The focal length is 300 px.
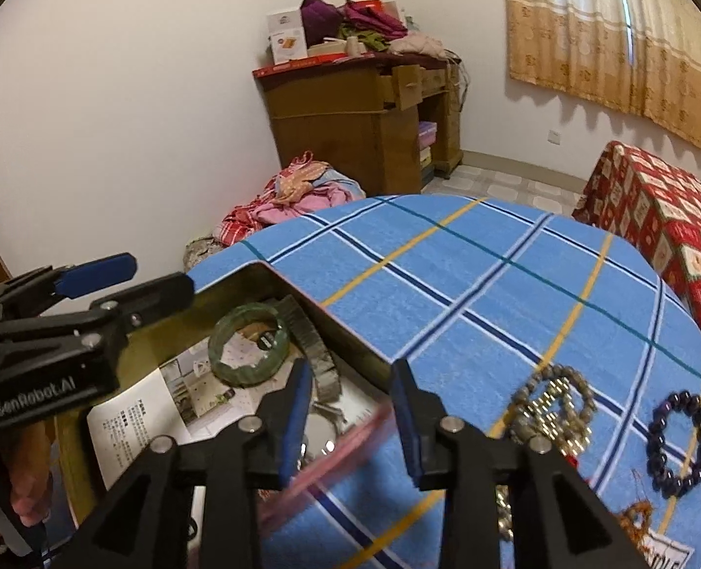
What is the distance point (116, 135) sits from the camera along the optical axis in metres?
0.68

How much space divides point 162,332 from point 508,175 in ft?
7.14

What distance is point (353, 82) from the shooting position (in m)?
0.90

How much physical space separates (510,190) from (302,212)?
1322 millimetres

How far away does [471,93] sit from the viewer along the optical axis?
63.08 inches

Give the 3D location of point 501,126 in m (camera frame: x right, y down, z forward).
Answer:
(1.018, -1.068, 1.642)

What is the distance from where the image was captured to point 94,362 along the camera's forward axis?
0.06 m

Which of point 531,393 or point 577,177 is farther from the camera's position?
point 577,177

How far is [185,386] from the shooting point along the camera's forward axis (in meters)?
0.18

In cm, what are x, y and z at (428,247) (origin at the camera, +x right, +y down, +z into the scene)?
(7.2, -3.4, 27.3)

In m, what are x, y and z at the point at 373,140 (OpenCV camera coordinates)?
(0.086, -0.534, 1.028)

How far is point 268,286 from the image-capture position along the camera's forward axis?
22.1 centimetres

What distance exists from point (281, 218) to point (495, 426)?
1.05 metres

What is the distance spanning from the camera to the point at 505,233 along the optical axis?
0.900 ft

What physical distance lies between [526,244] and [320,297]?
8.02 inches

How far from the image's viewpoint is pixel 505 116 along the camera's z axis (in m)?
1.58

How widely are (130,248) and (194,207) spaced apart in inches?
12.30

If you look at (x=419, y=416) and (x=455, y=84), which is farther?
(x=455, y=84)

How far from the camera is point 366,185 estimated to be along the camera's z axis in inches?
47.01

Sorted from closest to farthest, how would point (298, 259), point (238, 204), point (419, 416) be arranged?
point (419, 416) → point (298, 259) → point (238, 204)

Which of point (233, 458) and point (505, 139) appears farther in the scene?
point (505, 139)

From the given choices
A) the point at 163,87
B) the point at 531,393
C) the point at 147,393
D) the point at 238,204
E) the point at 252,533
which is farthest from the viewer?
the point at 238,204

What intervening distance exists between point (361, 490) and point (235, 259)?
242mm
